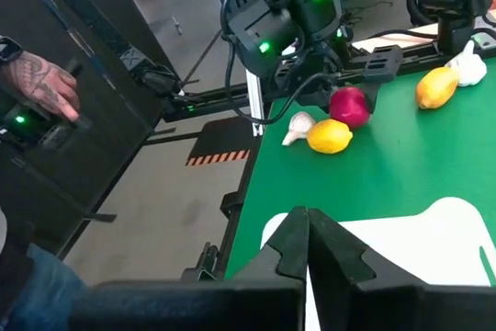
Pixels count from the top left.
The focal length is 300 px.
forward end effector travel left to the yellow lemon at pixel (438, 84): 36 centimeters
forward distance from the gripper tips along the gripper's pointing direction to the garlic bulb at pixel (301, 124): 39 centimeters
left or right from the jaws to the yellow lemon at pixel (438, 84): right
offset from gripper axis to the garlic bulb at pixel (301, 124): right by 2 centimeters / down by 5 centimeters
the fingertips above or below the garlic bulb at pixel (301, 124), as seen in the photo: below
